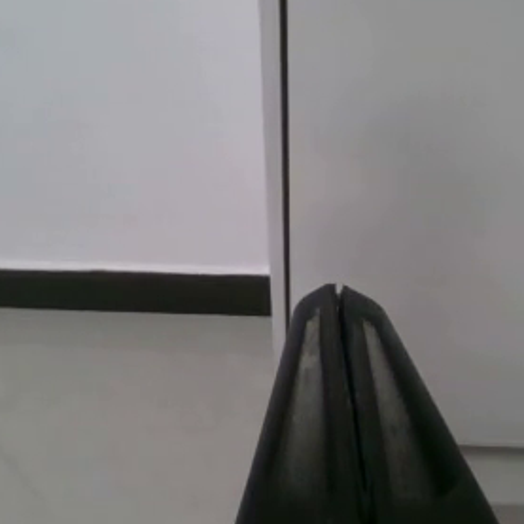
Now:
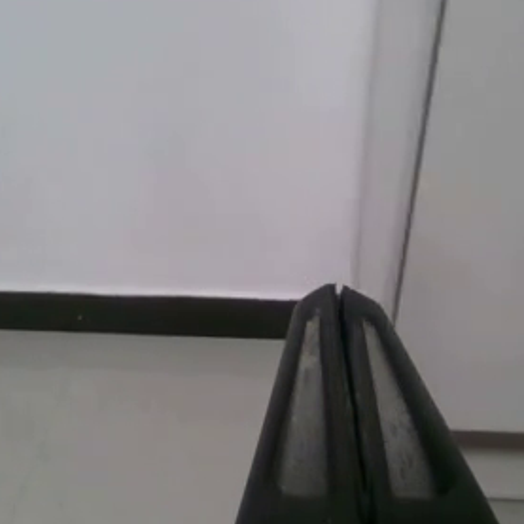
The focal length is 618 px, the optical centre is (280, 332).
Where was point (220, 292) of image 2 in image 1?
[140, 268]
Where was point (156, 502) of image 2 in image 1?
[61, 505]
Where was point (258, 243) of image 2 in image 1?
[175, 215]
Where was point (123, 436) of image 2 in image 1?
[32, 429]
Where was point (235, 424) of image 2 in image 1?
[154, 417]
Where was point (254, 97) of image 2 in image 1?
[147, 49]
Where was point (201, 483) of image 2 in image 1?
[112, 484]
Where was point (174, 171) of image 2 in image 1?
[68, 136]
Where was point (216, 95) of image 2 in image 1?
[102, 47]
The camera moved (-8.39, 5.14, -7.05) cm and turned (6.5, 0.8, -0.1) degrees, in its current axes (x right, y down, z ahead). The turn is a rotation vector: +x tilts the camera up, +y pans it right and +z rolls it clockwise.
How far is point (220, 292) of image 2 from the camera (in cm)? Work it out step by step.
In image 1: (140, 268)
Lens distortion: small
Without the rotation = (140, 268) rotated by (-6.5, -0.8, 0.1) degrees = (132, 338)
Shift in x = 132 - 220 = -88 px
Pixels from centre = 132 - 280 = -148 px
Depth = (focal length × move right - pixels from centre × move ahead) / shift = (618 × (-8.39) - (-148) × (-7.05)) / (-88) = (-5185.02 - 1043.4) / (-88) = -6228.42 / (-88) = 70.8 cm
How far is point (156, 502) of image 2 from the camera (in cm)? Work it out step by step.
In image 1: (61, 505)
Lens distortion: small
Without the rotation = (61, 505) rotated by (-6.5, -0.8, 0.1) degrees = (42, 584)
Shift in x = 42 - 156 = -114 px
Pixels from centre = 42 - 280 = -238 px
Depth = (focal length × move right - pixels from centre × move ahead) / shift = (618 × (-8.39) - (-238) × (-7.05)) / (-114) = (-5185.02 - 1677.9) / (-114) = -6862.92 / (-114) = 60.2 cm
